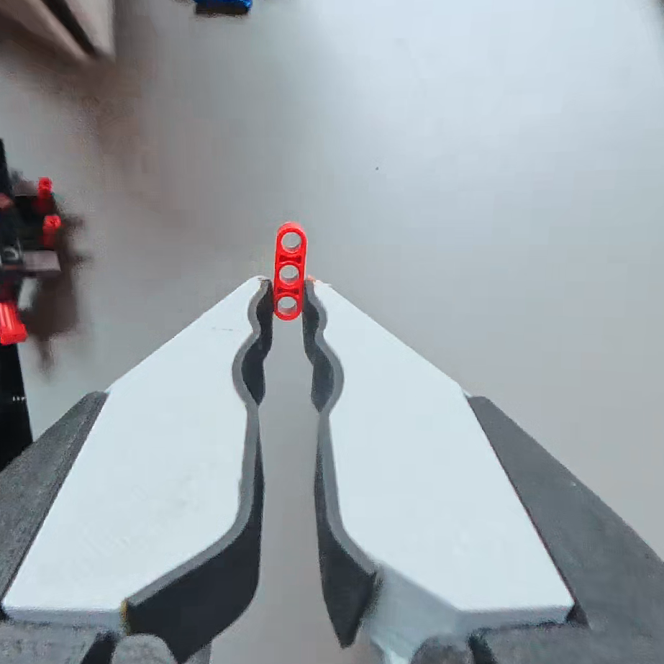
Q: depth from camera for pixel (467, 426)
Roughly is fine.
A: It's 0.09m away.
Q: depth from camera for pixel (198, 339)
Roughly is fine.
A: It's 0.11m away.
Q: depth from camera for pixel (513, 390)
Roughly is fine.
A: It's 0.16m away.
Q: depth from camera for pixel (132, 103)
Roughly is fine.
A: It's 0.22m away.
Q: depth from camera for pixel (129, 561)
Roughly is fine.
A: It's 0.07m away.
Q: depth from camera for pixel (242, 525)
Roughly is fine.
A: It's 0.07m away.
